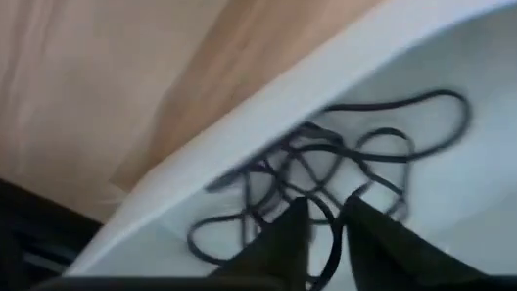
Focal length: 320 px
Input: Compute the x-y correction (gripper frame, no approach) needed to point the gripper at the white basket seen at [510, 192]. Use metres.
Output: 0.104 m to the right / 0.022 m down
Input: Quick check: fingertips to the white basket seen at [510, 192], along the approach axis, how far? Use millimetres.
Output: about 57 mm
